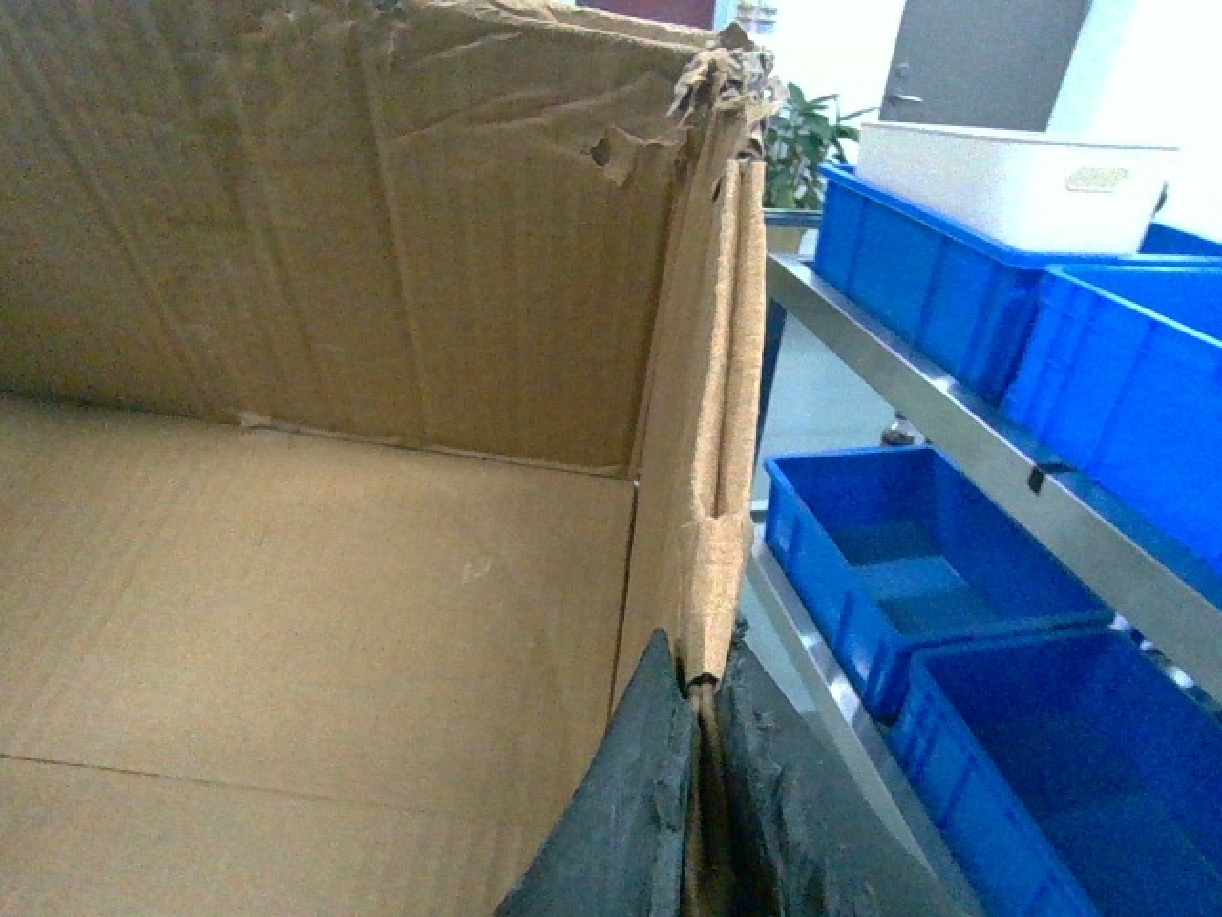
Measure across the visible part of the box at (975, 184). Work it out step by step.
Real span ≈ 38.1 cm
Edge pixels: (857, 171), (1155, 205)
Apparent span = sqrt((1155 - 857)^2 + (205 - 171)^2) = 300 px
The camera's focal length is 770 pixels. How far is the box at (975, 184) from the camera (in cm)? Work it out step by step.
Depth = focal length * real span / apparent span = 770 * 38.1 / 300 = 97.8 cm
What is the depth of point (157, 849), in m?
0.232
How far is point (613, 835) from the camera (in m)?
0.065
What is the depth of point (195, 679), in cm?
26.9
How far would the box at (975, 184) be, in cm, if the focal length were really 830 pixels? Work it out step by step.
Depth = focal length * real span / apparent span = 830 * 38.1 / 300 = 105.4 cm
